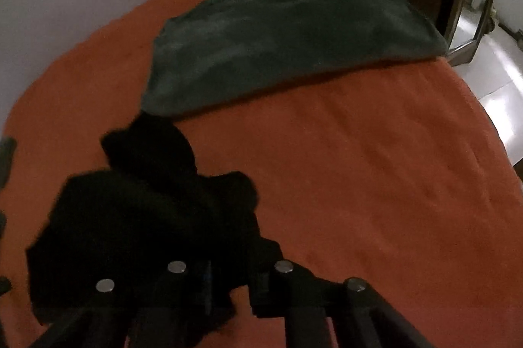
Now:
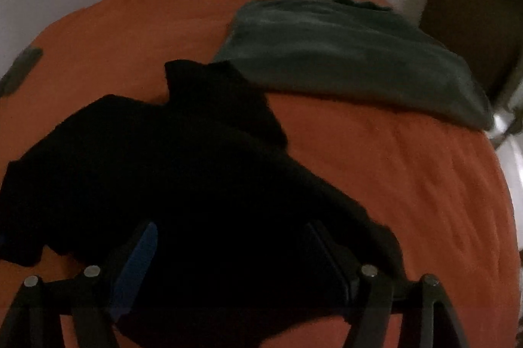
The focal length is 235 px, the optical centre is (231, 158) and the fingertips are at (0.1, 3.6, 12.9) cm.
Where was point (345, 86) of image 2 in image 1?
[261, 82]
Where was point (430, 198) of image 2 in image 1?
[384, 161]
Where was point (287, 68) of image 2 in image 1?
[201, 89]
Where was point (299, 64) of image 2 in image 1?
[210, 80]
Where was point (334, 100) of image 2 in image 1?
[259, 97]
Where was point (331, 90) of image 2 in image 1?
[251, 91]
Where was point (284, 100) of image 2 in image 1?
[209, 118]
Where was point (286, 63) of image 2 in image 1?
[199, 84]
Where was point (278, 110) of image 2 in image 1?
[204, 134]
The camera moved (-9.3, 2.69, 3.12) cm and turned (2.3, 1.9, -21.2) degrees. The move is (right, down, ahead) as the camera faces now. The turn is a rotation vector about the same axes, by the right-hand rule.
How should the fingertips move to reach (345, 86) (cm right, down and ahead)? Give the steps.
Match in image 1: (261, 82)
Lens distortion: too large to triangulate
Estimated depth ≈ 29.0 cm
Right of the camera ≈ 16.0 cm
Down from the camera ≈ -10.0 cm
From the fingertips = (right, down, depth) - fingertips = (16.0, -10.0, 29.0) - (0.1, 3.6, 12.9) = (15.9, -13.6, 16.1) cm
Between the fingers? no
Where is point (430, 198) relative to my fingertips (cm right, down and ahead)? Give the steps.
Match in image 1: (384, 161)
Lens distortion: too large to triangulate
Estimated depth ≈ 21.7 cm
Right of the camera ≈ 25.6 cm
Down from the camera ≈ 5.2 cm
From the fingertips = (right, down, depth) - fingertips = (25.6, 5.2, 21.7) - (0.1, 3.6, 12.9) = (25.5, 1.6, 8.8) cm
Between the fingers? no
